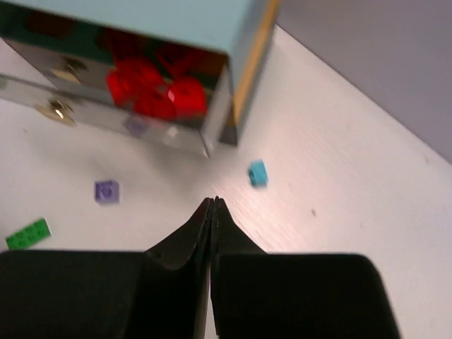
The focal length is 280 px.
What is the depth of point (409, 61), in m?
0.379
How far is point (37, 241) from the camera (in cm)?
44.0
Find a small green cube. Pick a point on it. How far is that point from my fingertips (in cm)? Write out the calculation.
Where the fingertips would meet: pixel (214, 204), depth ~ 14.9 cm
Small green cube: pixel (37, 231), depth ~ 44.1 cm
Forward = object depth - fingertip depth = 44.1 - 14.9 = 29.2 cm
Right of the fingertips ~ -29.9 cm
Down from the fingertips ~ 7.6 cm
Total distance = sqrt(forward**2 + right**2 + down**2) = sqrt(29.2**2 + (-29.9)**2 + 7.6**2) = 42.5 cm
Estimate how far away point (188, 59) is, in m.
0.309
